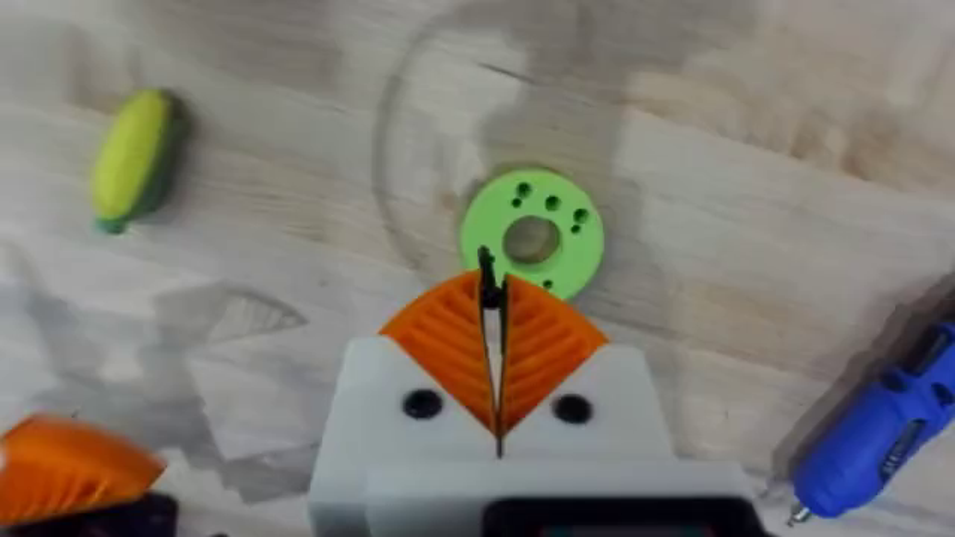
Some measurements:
**What's the real length of the yellow-and-green vegetable, longest dimension in cm?**
Physically, the yellow-and-green vegetable is about 9.3 cm in length.

